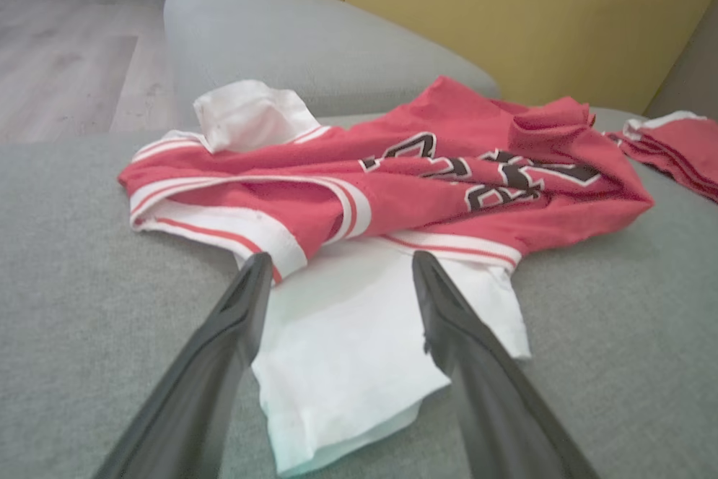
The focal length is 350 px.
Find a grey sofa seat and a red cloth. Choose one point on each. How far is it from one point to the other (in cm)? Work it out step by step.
Grey sofa seat: pixel (257, 28), depth ≈ 66.9 cm
Red cloth: pixel (492, 176), depth ≈ 22.8 cm
Difference in the image plane ≈ 44.1 cm
Depth difference = 66.9 − 22.8 = 44.1 cm
Total distance = √(difference in the image plane² + depth difference²) = √(44.1² + 44.1²) = 62.4 cm
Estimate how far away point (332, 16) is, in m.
0.82
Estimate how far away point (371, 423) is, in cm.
12.9
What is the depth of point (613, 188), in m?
0.23
